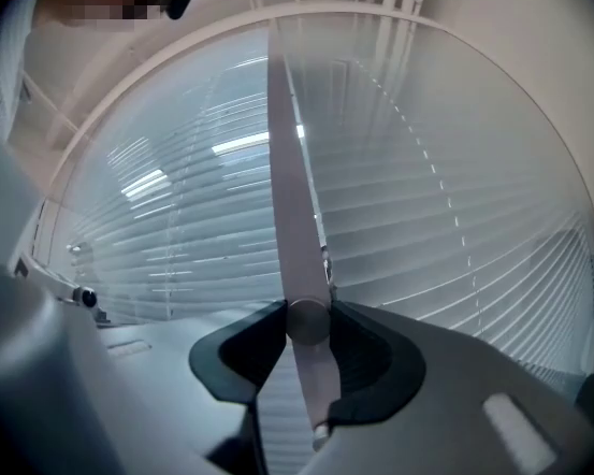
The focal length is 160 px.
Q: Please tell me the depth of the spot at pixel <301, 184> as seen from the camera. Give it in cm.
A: About 11.8cm
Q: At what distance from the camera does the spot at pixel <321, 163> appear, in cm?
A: About 17.2cm
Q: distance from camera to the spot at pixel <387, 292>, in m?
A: About 0.132m
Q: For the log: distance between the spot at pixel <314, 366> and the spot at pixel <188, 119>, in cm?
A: About 42.3cm
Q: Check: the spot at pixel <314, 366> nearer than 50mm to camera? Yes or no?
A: No
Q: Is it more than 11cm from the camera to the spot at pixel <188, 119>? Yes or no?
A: Yes
